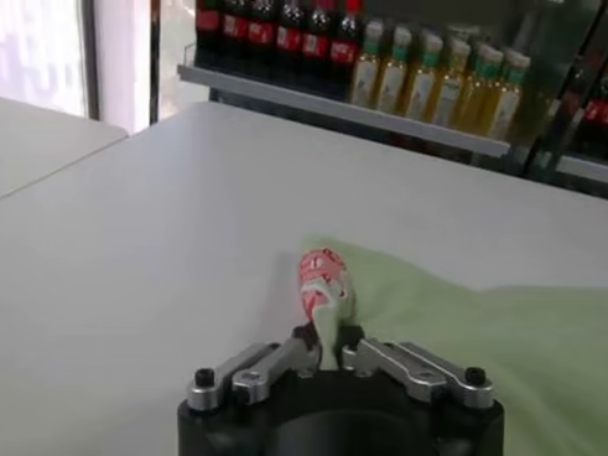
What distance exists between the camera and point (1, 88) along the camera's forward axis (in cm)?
191.1

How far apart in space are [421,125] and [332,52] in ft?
0.95

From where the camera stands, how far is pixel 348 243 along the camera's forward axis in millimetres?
319

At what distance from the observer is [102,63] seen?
1776 mm

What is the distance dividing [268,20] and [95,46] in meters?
1.10

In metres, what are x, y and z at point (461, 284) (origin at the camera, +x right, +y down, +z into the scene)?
(0.118, 0.042, 0.306)

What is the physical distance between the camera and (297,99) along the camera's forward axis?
107.0cm

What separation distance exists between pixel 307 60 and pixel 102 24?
1157mm

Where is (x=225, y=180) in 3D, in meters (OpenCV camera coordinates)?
(-0.072, -0.044, 0.376)

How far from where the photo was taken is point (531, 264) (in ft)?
1.16

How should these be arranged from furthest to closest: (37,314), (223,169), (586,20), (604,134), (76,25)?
(76,25) → (604,134) → (586,20) → (223,169) → (37,314)

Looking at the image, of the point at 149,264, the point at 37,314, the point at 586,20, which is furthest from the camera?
the point at 586,20

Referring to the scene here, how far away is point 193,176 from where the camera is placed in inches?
14.59

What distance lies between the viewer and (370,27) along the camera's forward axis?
99.7cm

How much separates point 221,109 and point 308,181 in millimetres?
214

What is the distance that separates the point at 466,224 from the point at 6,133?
43.8cm

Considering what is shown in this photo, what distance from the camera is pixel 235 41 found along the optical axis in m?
1.05

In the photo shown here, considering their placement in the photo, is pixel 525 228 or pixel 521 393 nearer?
pixel 521 393

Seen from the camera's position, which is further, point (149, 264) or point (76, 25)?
point (76, 25)

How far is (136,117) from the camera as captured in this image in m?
1.87

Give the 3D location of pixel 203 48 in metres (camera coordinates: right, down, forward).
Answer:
(-0.264, -0.471, 1.079)

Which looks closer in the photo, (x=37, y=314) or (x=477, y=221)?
(x=37, y=314)

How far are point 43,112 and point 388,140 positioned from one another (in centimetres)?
97.5
